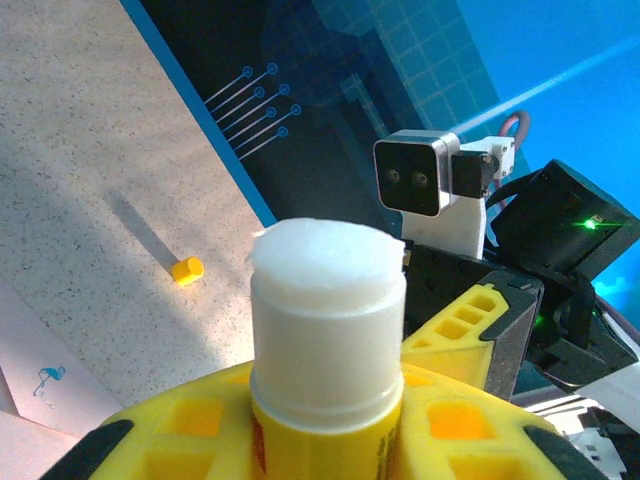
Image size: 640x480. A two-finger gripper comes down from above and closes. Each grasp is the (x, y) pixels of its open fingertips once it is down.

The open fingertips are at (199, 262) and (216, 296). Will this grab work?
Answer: No

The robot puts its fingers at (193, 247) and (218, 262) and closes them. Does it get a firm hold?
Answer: No

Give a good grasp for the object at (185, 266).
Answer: [[173, 255], [194, 290]]

